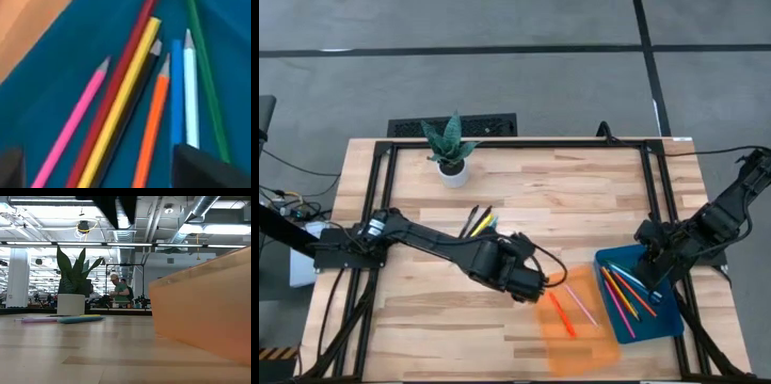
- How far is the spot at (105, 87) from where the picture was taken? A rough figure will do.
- 28 cm.
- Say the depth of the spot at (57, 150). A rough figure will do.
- 28 cm.
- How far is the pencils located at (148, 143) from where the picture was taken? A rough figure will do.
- 27 cm.
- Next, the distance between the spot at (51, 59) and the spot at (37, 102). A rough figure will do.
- 4 cm.
